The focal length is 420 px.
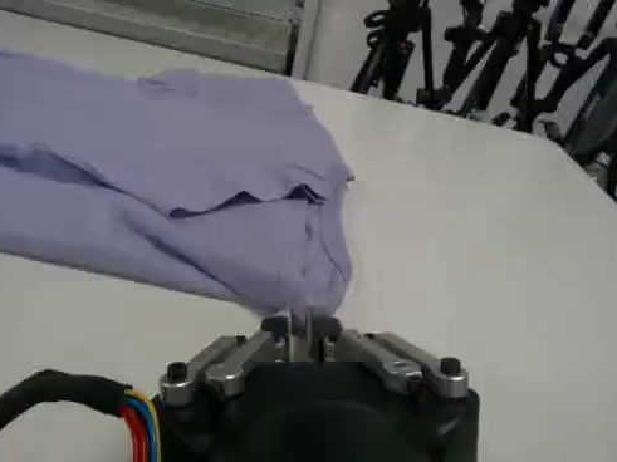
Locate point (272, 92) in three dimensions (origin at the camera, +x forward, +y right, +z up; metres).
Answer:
(0.541, -0.048, 0.180)

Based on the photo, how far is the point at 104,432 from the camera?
16.8cm

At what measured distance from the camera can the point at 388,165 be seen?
44.3 centimetres

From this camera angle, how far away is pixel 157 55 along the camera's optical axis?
58.1cm

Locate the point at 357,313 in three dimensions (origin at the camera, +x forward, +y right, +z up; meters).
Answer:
(0.255, 0.030, -0.050)

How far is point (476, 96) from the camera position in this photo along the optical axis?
110.6 centimetres

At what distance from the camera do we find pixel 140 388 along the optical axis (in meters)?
0.188

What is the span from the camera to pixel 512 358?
0.825ft

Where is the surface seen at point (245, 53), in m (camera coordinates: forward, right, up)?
(0.961, -0.146, 0.410)

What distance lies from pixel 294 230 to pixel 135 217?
0.365 ft

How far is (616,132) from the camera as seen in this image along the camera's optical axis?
1.077 meters

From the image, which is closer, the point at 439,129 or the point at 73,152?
the point at 73,152

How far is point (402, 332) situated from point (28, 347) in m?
0.200

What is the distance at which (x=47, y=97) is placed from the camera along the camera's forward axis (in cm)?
40.2

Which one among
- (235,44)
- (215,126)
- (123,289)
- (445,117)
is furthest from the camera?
(235,44)

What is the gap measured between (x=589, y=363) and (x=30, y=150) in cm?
41.3

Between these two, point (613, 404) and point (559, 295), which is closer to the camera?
point (613, 404)

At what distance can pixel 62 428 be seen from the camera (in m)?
0.165

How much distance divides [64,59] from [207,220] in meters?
0.372

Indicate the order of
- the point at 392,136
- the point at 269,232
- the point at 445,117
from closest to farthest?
the point at 269,232
the point at 392,136
the point at 445,117

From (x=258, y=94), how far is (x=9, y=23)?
38.3 cm

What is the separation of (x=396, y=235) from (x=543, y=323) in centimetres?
11.8

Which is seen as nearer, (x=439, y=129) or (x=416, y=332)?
(x=416, y=332)
